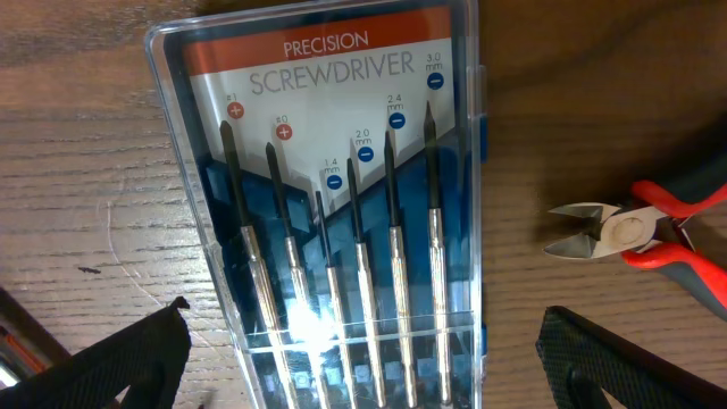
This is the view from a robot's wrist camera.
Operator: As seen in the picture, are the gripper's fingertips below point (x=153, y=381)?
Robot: No.
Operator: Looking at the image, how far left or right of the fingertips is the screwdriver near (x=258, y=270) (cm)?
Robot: 2.9 centimetres left.
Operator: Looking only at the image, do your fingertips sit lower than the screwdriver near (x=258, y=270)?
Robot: Yes.
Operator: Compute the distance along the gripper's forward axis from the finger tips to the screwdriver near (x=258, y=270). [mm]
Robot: 17 millimetres.
